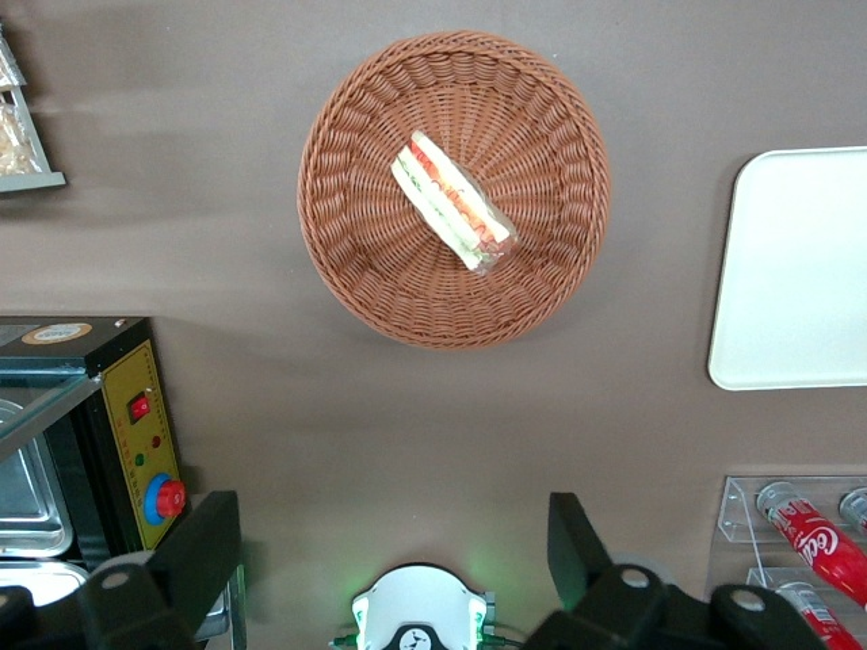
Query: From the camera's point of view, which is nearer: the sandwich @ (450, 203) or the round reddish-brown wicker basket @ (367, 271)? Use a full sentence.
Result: For the sandwich @ (450, 203) versus the round reddish-brown wicker basket @ (367, 271), closer to the camera is the sandwich.
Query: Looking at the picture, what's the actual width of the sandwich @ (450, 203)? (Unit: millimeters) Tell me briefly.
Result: In reality, the sandwich @ (450, 203) is 53 millimeters wide.
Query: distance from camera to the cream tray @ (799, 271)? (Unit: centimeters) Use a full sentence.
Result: The distance from the camera to the cream tray @ (799, 271) is 56.7 centimeters.
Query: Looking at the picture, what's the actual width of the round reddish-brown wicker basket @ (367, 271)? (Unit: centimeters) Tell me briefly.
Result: The round reddish-brown wicker basket @ (367, 271) is roughly 29.3 centimeters across.
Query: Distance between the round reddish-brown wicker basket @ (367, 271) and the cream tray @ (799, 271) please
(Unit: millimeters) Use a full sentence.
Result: The distance of the round reddish-brown wicker basket @ (367, 271) from the cream tray @ (799, 271) is about 468 millimeters.
